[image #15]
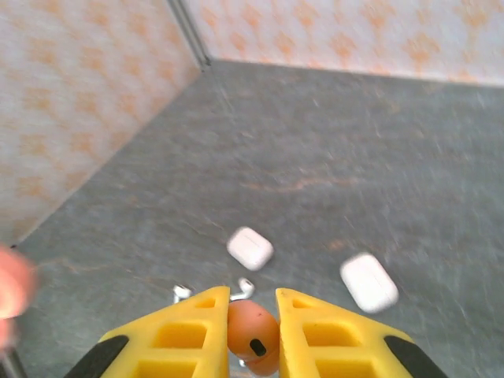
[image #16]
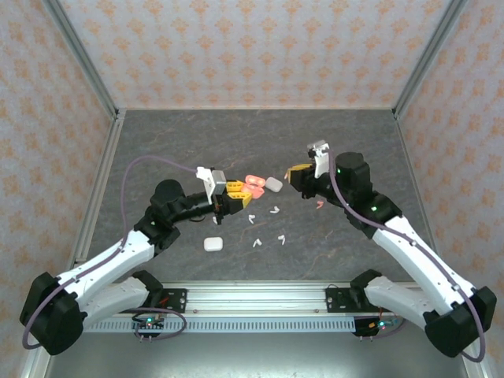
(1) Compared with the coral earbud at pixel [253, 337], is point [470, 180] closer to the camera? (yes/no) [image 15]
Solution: no
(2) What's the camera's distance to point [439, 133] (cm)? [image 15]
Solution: 43.7 centimeters
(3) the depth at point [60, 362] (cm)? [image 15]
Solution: 40.8 centimeters
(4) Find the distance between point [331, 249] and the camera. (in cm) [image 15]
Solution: 38.1 centimeters
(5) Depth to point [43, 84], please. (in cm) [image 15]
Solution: 62.8 centimeters
